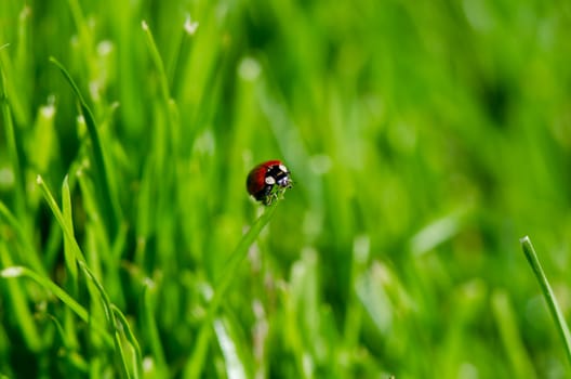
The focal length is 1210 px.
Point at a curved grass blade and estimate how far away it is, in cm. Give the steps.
Pixel: (97, 158)
Endpoints: (52, 56), (115, 236)
Span in pixels = sqrt((115 - 52)**2 + (236 - 56)**2) = 191 px
Real span ~ 2.6 cm
Depth = focal length * real span / span in pixels = 1210 * 2.6 / 191 = 16.5 cm
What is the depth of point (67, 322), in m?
0.16
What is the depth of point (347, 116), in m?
0.22
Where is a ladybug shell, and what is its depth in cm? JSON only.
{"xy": [267, 179], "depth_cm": 16.8}
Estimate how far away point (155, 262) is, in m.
0.17
